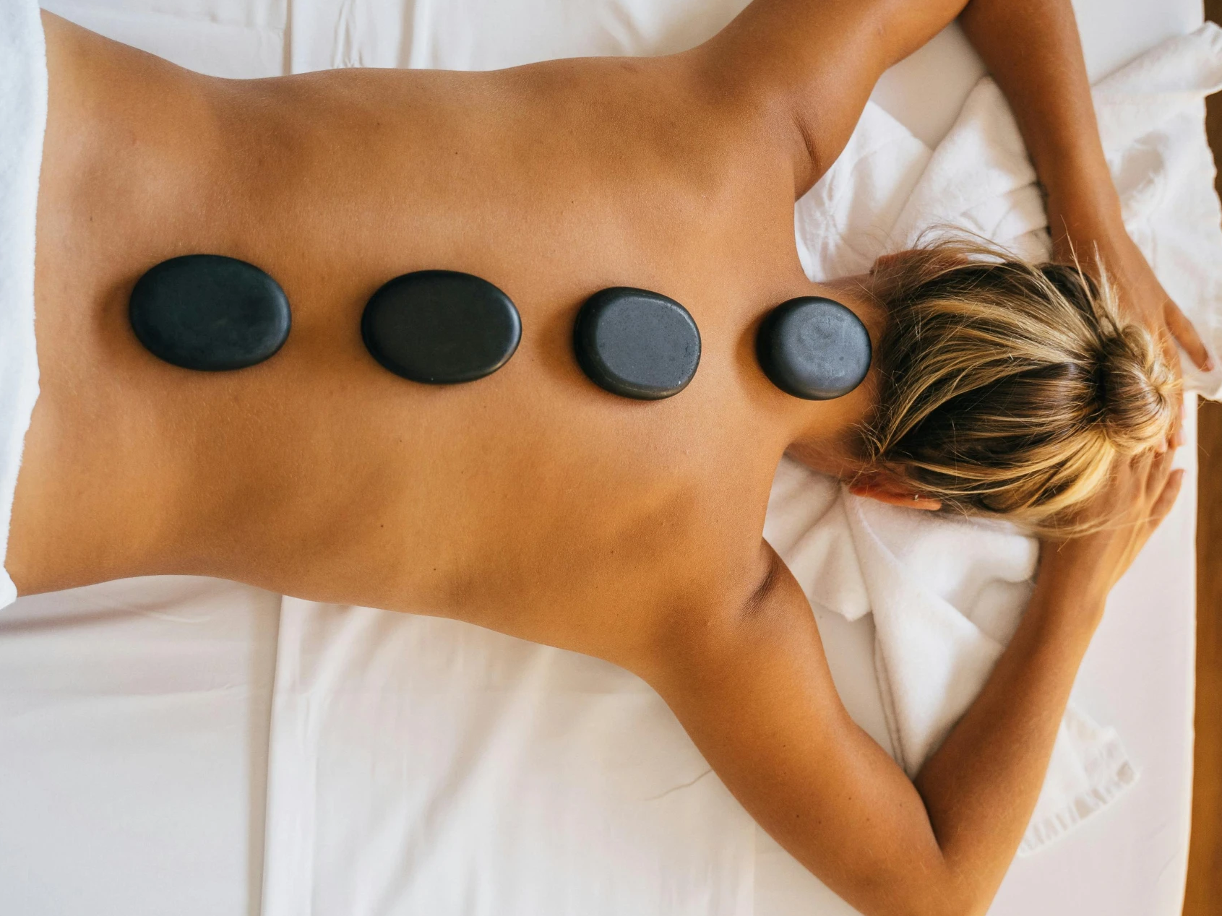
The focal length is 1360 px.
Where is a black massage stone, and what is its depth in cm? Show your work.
Position in the image: (208, 312)
Opposite edges: (128, 303), (288, 321)
Span in pixels = sqrt((288 - 128)**2 + (321 - 303)**2) = 161 px
Actual span ~ 9.0 cm
Depth = focal length * actual span / span in pixels = 1360 * 9.0 / 161 = 76.0 cm
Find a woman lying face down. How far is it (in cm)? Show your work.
Position in the image: (592, 456)
Opposite edges: (40, 278), (1169, 456)
Span in pixels = sqrt((1169 - 40)**2 + (456 - 278)**2) = 1143 px
Actual span ~ 73.7 cm
Depth = focal length * actual span / span in pixels = 1360 * 73.7 / 1143 = 87.7 cm
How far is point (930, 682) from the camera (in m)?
1.070
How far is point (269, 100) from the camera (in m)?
0.832
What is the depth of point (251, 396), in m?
0.789
